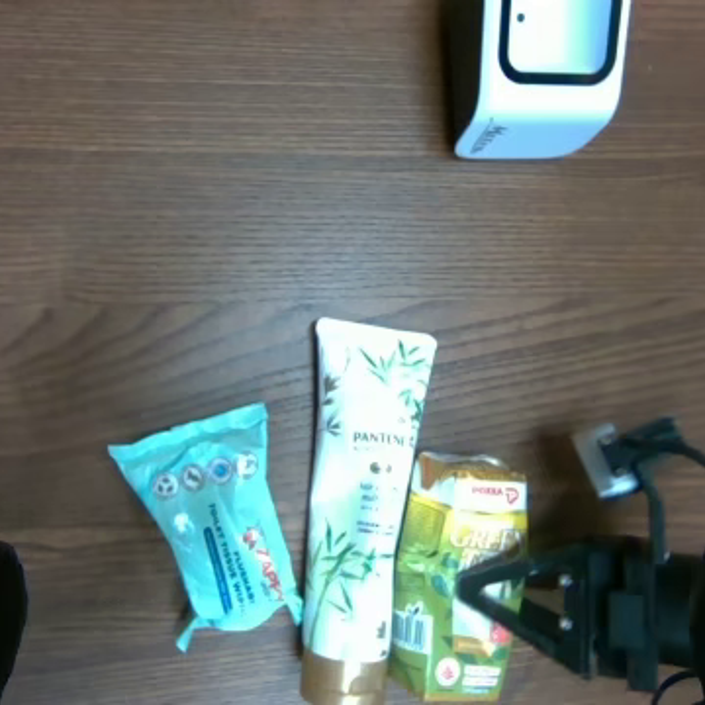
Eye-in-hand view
Operator: How far would my fingertips travel in a straight line to get to the tube at (373,359)?
Robot: Looks like 281 millimetres.
Operator: In which lateral direction, left or right, does the teal packet at (194,469) sit relative to the gripper?
Robot: My answer: left.
Operator: What's the approach-axis offset to the teal packet at (194,469) from the fingertips?
Robot: Looks like 209 millimetres.
